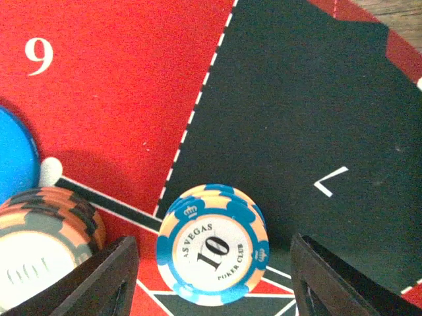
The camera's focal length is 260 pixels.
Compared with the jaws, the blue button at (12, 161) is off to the left.
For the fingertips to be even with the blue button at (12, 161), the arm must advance 0.01 m.
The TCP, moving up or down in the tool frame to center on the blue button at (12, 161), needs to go 0.03 m up.
